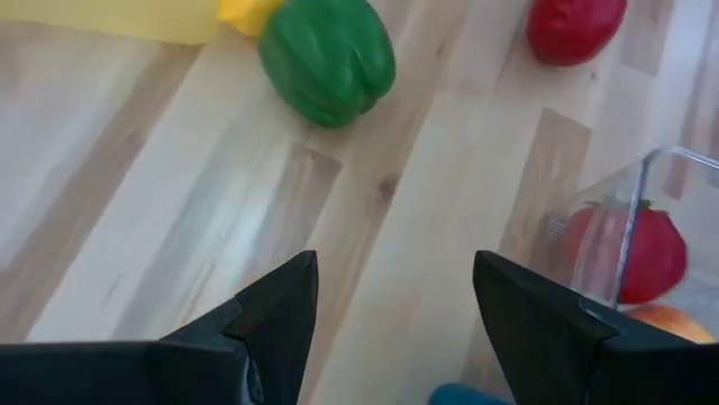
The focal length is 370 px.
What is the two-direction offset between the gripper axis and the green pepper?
Left by 0.03m / up by 0.07m.
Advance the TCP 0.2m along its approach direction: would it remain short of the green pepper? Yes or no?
No.
